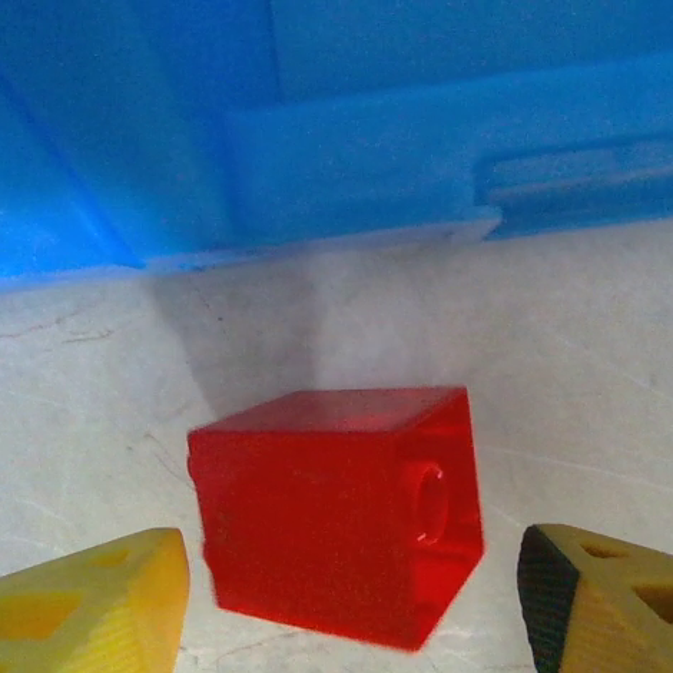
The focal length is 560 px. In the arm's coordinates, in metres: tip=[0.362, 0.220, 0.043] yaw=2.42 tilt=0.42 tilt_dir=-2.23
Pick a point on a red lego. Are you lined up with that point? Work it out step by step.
Red lego: at (337, 507)
Spot straight below the gripper: (354, 557)
Gap right in the picture ≈ -0.002 m
Gap up in the picture ≈ 0.010 m
Picture right, in the arm's axes = (cos(yaw), sin(yaw)) = (cos(2.42), sin(2.42)) = (-0.751, 0.661)
Picture up, in the arm's axes = (-sin(yaw), cos(yaw)) = (-0.661, -0.751)
Move = gap right * picture right + gap up * picture up = -0.002 * (-0.751, 0.661) + 0.010 * (-0.661, -0.751) = (-0.005, -0.009) m
Goal = tip + move = (0.362, 0.220) + (-0.005, -0.009) = (0.357, 0.211) m
Distance to move = sqrt((-0.005)^2 + (-0.009)^2) = 0.010 m
Lined up (within 0.02 m)? 0.010 < 0.02, so yes
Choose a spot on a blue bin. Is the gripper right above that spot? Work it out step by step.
Blue bin: at (367, 158)
Spot straight below the gripper: (354, 557)
Gap right in the picture ≈ 0.003 m
Gap up in the picture ≈ 0.056 m
Picture right, in the arm's axes = (cos(yaw), sin(yaw)) = (cos(2.42), sin(2.42)) = (-0.751, 0.661)
Picture up, in the arm's axes = (-sin(yaw), cos(yaw)) = (-0.661, -0.751)
Move = gap right * picture right + gap up * picture up = 0.003 * (-0.751, 0.661) + 0.056 * (-0.661, -0.751) = (-0.039, -0.040) m
Goal = tip + move = (0.362, 0.220) + (-0.039, -0.040) = (0.323, 0.180) m
Distance to move = sqrt((-0.039)^2 + (-0.040)^2) = 0.056 m
Lined up (within 0.02 m)? 0.056 >= 0.02, so no
